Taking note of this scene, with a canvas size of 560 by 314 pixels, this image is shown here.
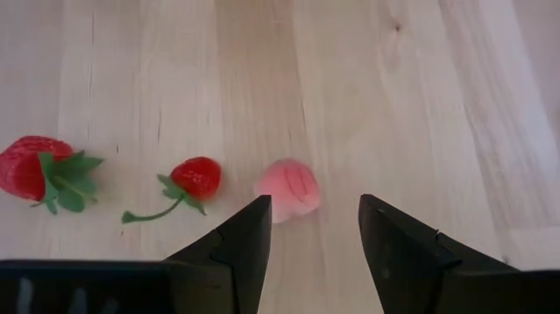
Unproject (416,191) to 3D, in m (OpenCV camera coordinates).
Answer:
(0.074, 0.019, 0.151)

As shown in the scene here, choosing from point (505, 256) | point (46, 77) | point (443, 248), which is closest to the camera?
point (443, 248)

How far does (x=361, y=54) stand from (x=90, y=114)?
0.16m

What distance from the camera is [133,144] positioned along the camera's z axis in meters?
0.16

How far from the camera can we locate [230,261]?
0.07 meters

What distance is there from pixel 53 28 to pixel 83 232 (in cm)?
12.6

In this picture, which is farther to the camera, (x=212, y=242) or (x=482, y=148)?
(x=482, y=148)

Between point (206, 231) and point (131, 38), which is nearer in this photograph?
point (206, 231)

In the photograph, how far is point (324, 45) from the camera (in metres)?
0.17

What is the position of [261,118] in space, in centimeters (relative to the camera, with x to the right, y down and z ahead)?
(-1.0, -2.2, 16.1)

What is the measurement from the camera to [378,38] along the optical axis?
174 millimetres

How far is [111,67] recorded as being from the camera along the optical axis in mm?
168

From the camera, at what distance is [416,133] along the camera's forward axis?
0.524 ft

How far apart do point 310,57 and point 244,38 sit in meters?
0.04

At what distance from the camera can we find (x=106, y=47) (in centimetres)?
17.1

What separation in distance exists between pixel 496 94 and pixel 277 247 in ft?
0.51

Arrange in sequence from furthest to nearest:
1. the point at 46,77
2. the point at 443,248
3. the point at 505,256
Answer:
the point at 46,77, the point at 505,256, the point at 443,248

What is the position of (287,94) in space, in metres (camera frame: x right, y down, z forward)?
(0.004, -0.036, 0.165)

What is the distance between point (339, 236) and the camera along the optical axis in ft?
0.48

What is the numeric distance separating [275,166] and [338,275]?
0.208ft

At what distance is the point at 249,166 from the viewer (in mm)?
154

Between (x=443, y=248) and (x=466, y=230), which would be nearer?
(x=443, y=248)

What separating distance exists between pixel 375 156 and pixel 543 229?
0.10 m
